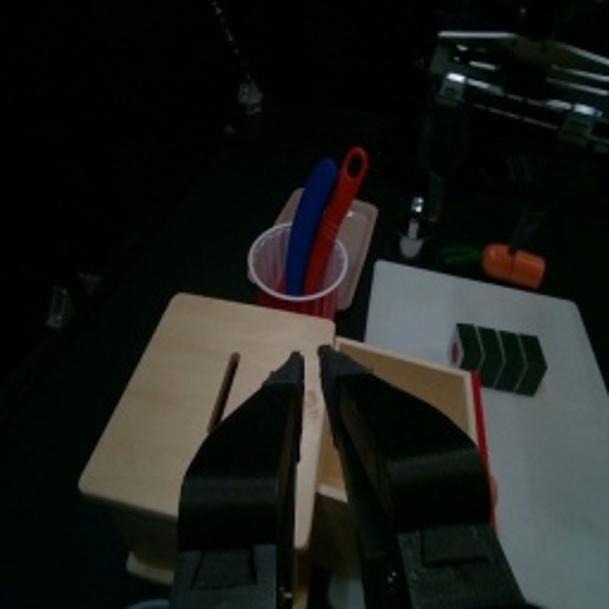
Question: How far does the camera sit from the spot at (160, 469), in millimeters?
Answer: 231 mm

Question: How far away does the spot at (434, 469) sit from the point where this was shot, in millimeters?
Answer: 72 mm

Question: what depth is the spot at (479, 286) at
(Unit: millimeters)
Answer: 462 mm

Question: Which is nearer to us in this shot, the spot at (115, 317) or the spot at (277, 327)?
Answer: the spot at (277, 327)

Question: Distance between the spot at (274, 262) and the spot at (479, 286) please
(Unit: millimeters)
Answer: 262 mm

